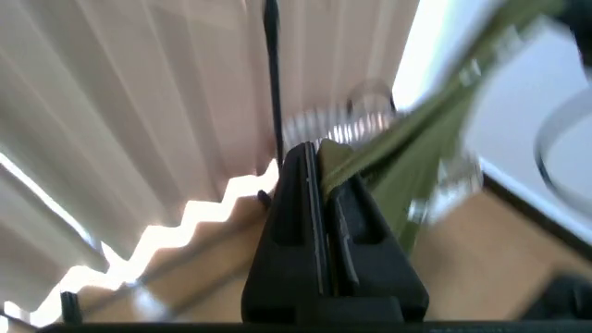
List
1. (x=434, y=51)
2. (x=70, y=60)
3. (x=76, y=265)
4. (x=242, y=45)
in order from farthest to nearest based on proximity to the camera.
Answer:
(x=434, y=51) → (x=76, y=265) → (x=242, y=45) → (x=70, y=60)

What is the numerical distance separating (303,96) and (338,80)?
0.169 m

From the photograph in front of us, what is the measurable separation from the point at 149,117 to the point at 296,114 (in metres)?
0.514

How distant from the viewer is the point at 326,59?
41.30 inches

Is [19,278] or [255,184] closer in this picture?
[19,278]

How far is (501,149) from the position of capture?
47.10 inches

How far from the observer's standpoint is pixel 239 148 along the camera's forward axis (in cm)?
107.5

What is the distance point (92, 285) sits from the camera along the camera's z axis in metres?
1.018

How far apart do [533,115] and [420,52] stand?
0.491 m

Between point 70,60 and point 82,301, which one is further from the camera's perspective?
point 82,301

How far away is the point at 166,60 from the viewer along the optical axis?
0.720 m

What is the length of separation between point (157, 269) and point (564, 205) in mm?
1499

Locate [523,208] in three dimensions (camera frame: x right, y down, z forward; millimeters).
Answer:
(938, 177, 1200)

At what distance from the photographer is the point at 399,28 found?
1.184 m

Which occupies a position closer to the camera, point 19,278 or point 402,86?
point 19,278

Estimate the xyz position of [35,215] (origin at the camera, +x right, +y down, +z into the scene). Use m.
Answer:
(-0.651, 0.130, 0.774)

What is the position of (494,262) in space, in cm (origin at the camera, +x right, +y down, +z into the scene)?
(73.3, 35.0, 106.9)

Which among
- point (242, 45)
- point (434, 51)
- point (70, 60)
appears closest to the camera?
point (70, 60)

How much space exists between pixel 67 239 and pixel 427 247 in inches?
46.27

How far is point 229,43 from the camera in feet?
2.638

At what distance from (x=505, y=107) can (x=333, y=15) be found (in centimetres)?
73.6

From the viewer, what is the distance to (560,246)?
1.111 metres

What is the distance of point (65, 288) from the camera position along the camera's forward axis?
3.287ft
